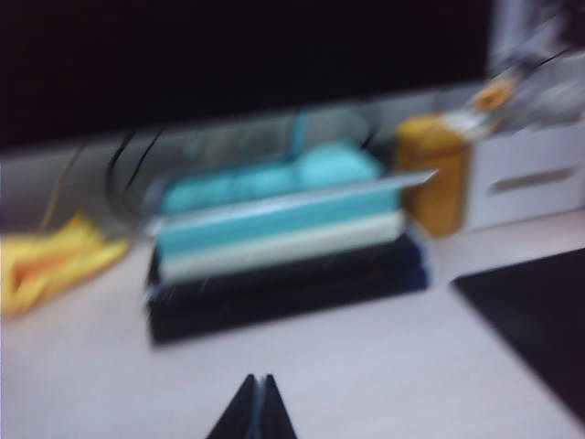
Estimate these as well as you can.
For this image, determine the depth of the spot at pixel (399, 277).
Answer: ~43.7 cm
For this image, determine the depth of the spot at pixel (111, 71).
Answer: ~38.7 cm
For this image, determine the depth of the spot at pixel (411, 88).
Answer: ~46.8 cm
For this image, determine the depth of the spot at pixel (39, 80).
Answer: ~37.6 cm
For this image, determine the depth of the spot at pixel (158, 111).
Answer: ~41.1 cm
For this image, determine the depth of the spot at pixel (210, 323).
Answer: ~40.9 cm
